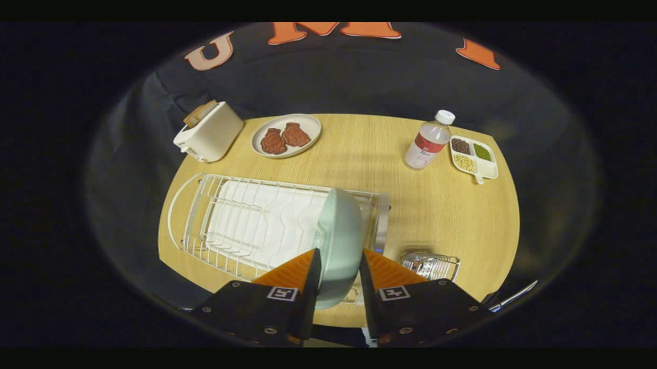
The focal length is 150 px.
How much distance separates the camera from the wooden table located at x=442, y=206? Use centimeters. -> Close to 26.9 centimeters.
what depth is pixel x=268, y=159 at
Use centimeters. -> Roughly 36.1 centimeters.
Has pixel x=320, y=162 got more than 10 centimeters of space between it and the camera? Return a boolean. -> True
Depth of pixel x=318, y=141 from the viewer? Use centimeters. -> 37.4 centimeters, roughly.
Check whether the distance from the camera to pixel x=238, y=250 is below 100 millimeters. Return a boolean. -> False
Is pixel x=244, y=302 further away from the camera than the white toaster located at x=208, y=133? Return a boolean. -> False
